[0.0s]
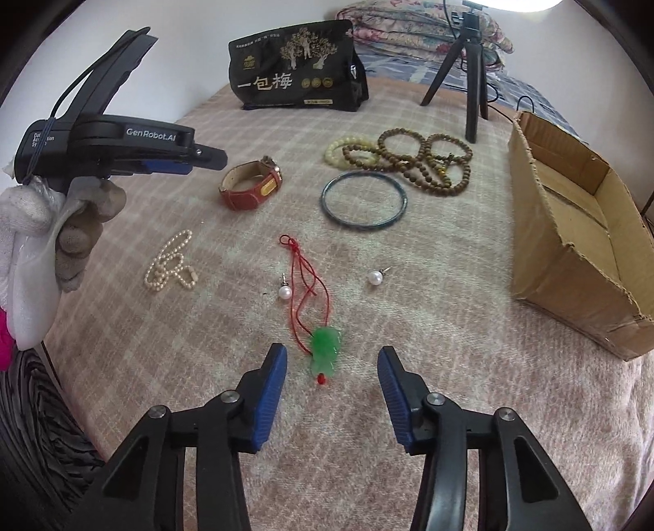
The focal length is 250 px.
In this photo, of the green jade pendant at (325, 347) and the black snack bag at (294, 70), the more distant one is the black snack bag.
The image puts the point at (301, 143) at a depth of 260 mm.
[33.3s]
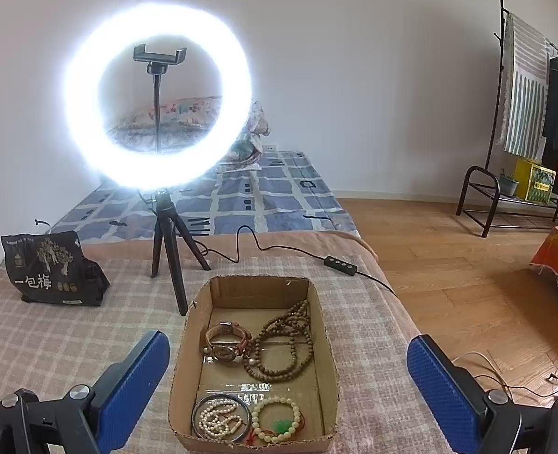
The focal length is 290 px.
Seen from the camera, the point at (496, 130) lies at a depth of 1422 mm.
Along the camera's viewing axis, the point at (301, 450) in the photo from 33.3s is 223 mm out.
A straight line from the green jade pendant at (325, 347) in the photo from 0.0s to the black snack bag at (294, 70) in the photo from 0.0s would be 400 mm long.
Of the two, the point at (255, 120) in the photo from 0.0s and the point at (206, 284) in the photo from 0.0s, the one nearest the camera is the point at (206, 284) in the photo from 0.0s.
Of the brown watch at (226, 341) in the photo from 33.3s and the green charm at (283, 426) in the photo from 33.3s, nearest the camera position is the green charm.
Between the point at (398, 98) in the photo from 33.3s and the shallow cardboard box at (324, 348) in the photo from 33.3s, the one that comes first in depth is the shallow cardboard box at (324, 348) in the photo from 33.3s.
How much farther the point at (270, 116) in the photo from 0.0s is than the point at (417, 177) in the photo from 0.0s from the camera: 122 mm.
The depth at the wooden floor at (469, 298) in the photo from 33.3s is 955 mm.
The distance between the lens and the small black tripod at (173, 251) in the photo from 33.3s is 449 mm.
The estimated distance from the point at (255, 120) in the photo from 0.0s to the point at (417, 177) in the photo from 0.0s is 281 mm.
